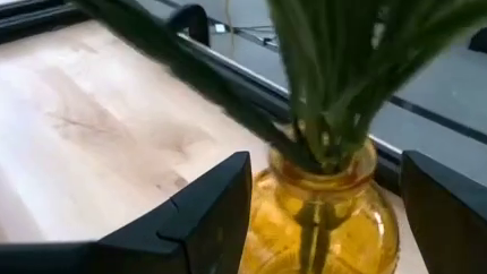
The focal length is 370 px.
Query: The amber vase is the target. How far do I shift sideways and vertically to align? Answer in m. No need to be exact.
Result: 0.00 to the left and 0.03 down
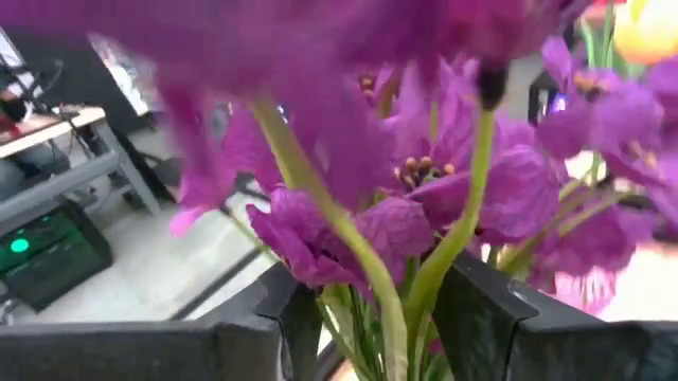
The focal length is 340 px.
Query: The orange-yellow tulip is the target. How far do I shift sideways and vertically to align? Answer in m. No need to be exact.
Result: 0.13 to the right and 0.08 up
